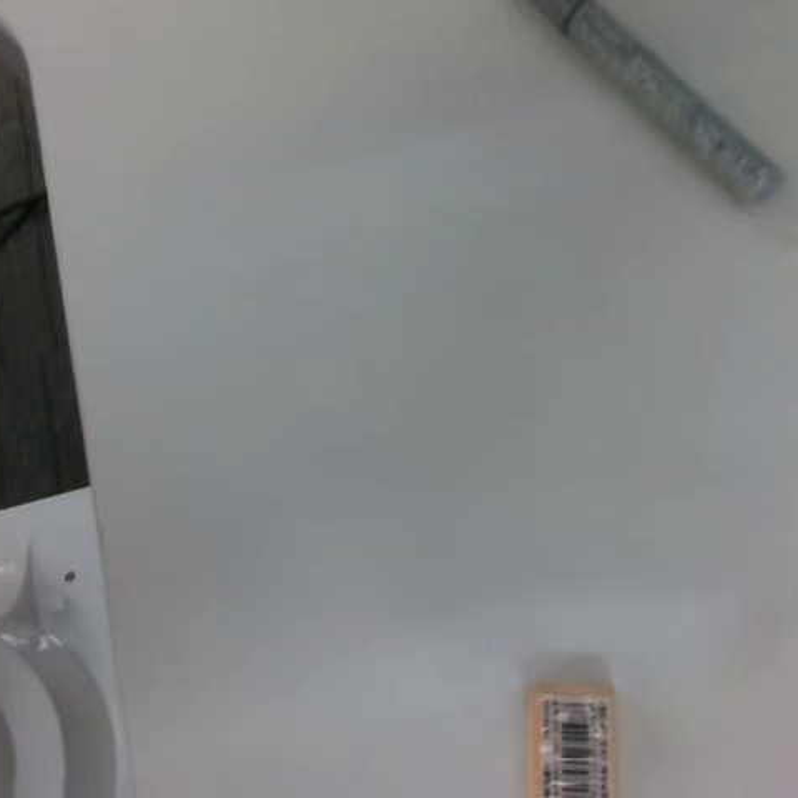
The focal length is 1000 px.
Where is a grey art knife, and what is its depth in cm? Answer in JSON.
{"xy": [652, 102], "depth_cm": 30.3}
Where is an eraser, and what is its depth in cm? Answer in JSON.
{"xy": [569, 740], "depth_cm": 24.7}
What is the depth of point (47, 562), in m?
0.792
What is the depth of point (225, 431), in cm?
29.0
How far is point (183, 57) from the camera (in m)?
0.329
